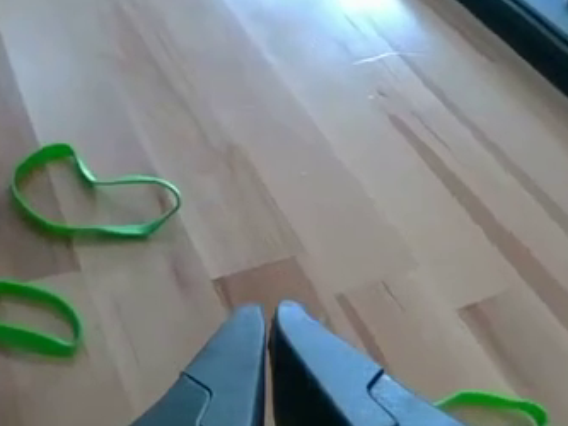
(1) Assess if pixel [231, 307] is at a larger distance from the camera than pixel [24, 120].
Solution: no
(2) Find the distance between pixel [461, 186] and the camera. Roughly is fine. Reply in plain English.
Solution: 0.28 metres, roughly.
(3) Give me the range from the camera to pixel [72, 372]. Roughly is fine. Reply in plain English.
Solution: I'd say 0.17 metres.
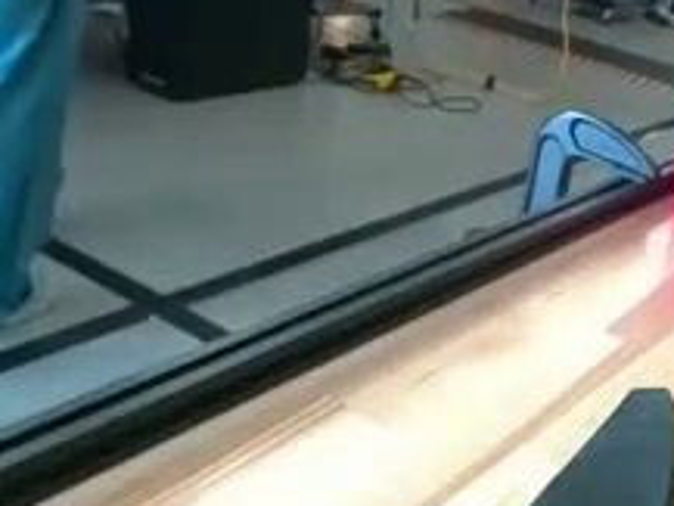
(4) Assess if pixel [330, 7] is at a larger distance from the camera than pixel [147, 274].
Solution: yes
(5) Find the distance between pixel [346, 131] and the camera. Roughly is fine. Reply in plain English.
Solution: 3.49 metres, roughly.
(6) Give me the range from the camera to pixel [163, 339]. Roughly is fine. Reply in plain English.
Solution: I'd say 2.14 metres.
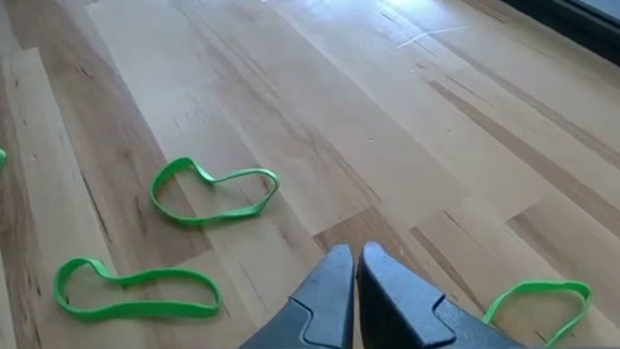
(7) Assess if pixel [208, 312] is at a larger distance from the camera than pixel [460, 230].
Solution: no
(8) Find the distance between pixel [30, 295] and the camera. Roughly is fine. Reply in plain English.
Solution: 0.19 metres, roughly.
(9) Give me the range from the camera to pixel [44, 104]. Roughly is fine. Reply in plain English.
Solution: I'd say 0.28 metres.
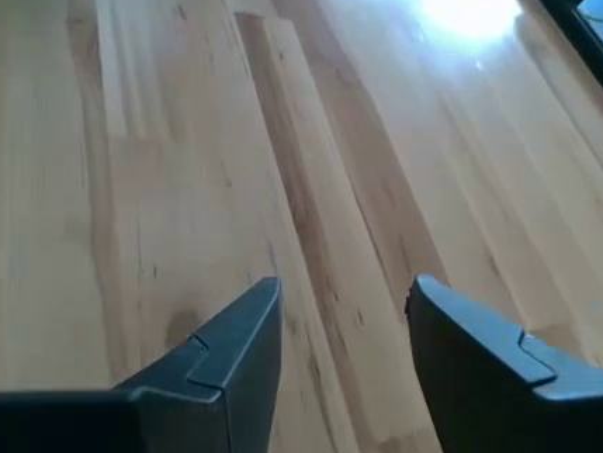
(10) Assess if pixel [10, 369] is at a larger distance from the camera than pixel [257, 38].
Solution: no
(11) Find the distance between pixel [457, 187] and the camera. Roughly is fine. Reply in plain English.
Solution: 0.31 metres, roughly.
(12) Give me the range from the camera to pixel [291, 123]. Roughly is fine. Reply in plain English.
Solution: I'd say 0.28 metres.
